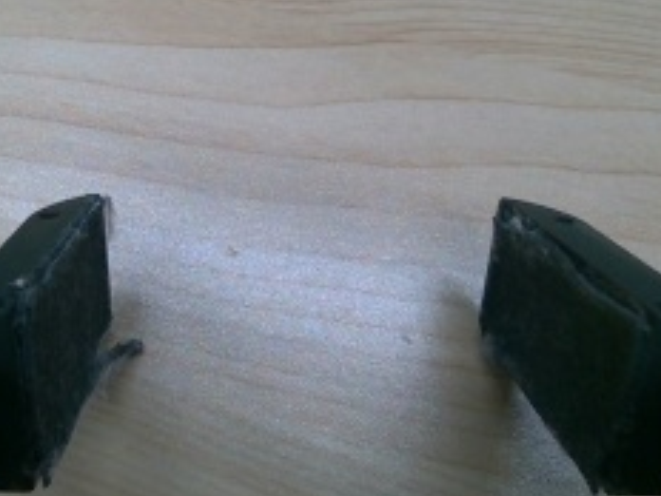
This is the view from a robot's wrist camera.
Query: The point at [557, 220] is less than 61 mm from camera, true? Answer in JSON.
Result: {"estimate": false}
Query: From the camera, how far is the point at [451, 189]? Give it in millimeters. Answer in JSON.
Result: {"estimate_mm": 120}
Query: So how far is the point at [368, 426] from the point at [482, 98]? Give it in millimeters. Answer in JSON.
Result: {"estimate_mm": 71}
Query: Would you say the point at [482, 98] sits under 100 mm away from the camera? Answer in JSON.
Result: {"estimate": false}
Query: depth of the point at [465, 27]
Give it in millimeters. Answer in JSON.
Result: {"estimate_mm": 140}
Query: Along the viewing direction, how far away is the point at [138, 101]? Give it in millimeters. Answer in JSON.
Result: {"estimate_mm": 121}
Query: Depth to the point at [368, 426], please. Give it in millimeters. Answer in JSON.
Result: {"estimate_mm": 99}
Query: The point at [320, 32] is how far from the camera? Give it in millimeters. Answer in JSON.
Result: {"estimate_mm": 135}
